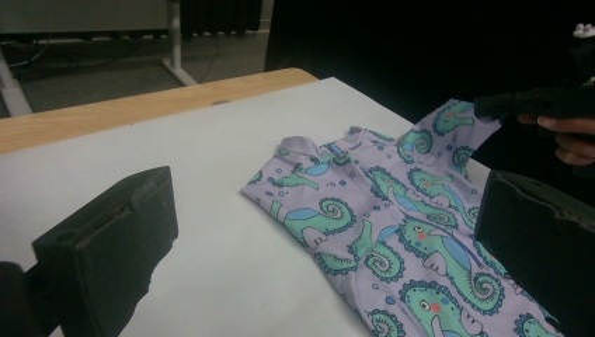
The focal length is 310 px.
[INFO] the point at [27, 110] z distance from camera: 122 centimeters
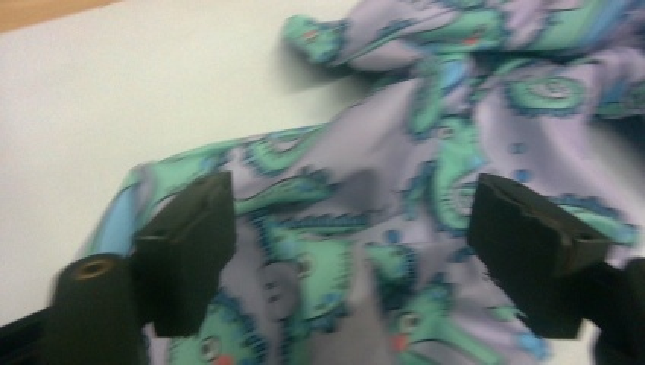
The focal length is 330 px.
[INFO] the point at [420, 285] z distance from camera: 15 centimeters
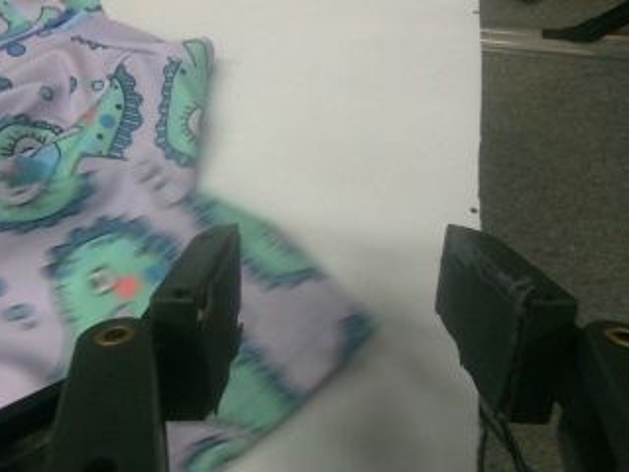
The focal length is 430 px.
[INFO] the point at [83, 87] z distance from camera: 19 centimeters
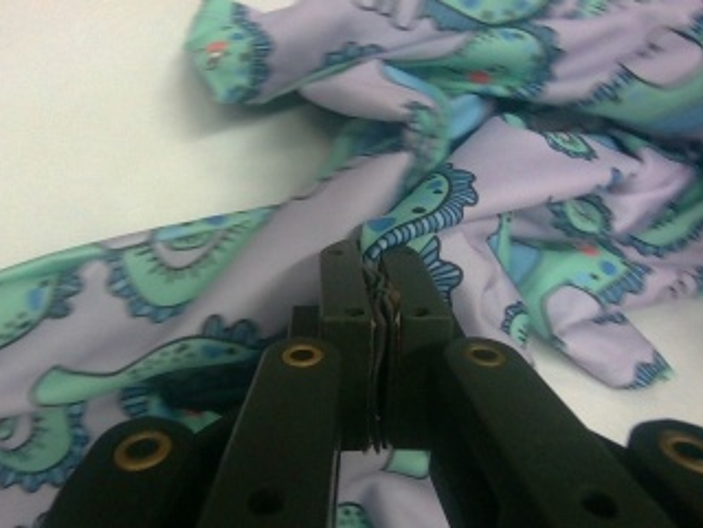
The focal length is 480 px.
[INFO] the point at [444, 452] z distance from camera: 7 centimeters
